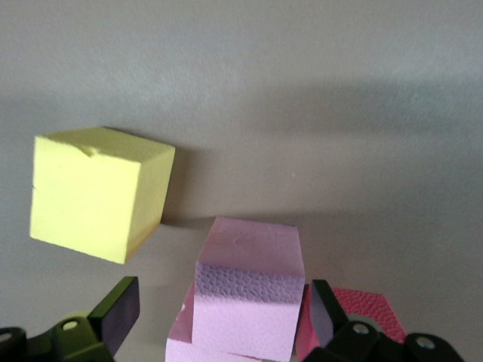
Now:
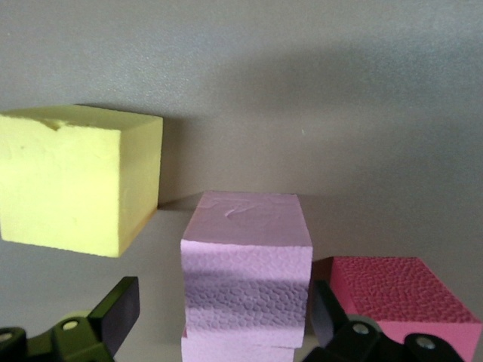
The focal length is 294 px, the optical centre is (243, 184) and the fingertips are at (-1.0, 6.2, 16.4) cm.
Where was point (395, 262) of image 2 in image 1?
[362, 297]
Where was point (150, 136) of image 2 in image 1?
[163, 165]
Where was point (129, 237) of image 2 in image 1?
[134, 246]
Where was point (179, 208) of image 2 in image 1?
[180, 225]
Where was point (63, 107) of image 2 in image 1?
[94, 130]
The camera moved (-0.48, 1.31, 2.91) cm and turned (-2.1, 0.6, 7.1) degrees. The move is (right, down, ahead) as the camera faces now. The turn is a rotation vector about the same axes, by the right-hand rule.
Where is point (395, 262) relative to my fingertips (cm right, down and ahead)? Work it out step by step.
Same point in image 1: (362, 297)
Lens distortion: small
With the camera's turn undone = (362, 297) rotated by (2.1, -0.6, -7.1) degrees = (369, 269)
Disparity in x = 369 - 395 = -26 px
Pixels from centre = 369 - 243 = 126 px
Depth = (focal length · move right - pixels from centre · move ahead) / disparity = (294 · (-0.48) - 126 · 2.91) / (-26) = (-141.12 - 366.66) / (-26) = -507.78 / (-26) = 19.5 cm
Right of the camera ≈ 10.2 cm
Down from the camera ≈ 5.3 cm
Offset = (right, down, depth) - fingertips = (10.2, 5.3, 19.5) - (-1.0, 6.2, 16.4) = (11.2, -0.9, 3.1) cm
Between the fingers? no
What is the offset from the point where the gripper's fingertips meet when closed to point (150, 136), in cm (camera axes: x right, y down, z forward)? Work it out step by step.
Same point in image 1: (163, 165)
Lens distortion: small
With the camera's turn undone = (163, 165) rotated by (2.1, -0.6, -7.1) degrees = (157, 164)
Disparity in y = 164 - 136 = 28 px
Pixels from centre = 164 - 184 = -20 px
Depth = (focal length · move down - pixels from centre · move ahead) / disparity = (294 · 1.31 - (-20) · 2.91) / 28 = (385.14 - (-58.2)) / 28 = 443.34 / 28 = 15.8 cm
Right of the camera = (x - centre x) · depth / focal length = (150 - 243) · 15.8 / 294 = -5.0 cm
Down from the camera = (y - centre y) · depth / focal length = (136 - 184) · 15.8 / 294 = -2.6 cm
Offset = (right, down, depth) - fingertips = (-5.0, -2.6, 15.8) - (-1.0, 6.2, 16.4) = (-4.0, -8.8, -0.6) cm
Between the fingers? no
